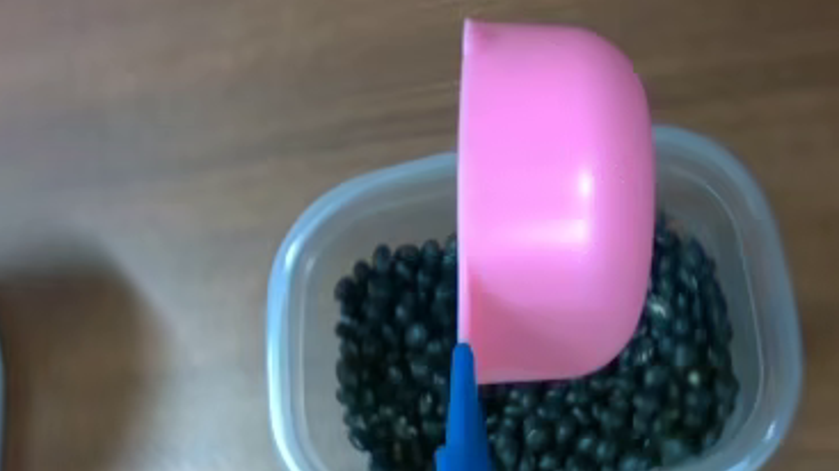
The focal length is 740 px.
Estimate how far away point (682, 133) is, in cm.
22.2
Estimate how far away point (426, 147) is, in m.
0.328
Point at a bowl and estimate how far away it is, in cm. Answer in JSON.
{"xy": [392, 209], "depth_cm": 25.3}
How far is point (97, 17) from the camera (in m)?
0.392
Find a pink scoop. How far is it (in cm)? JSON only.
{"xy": [556, 145], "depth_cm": 13.2}
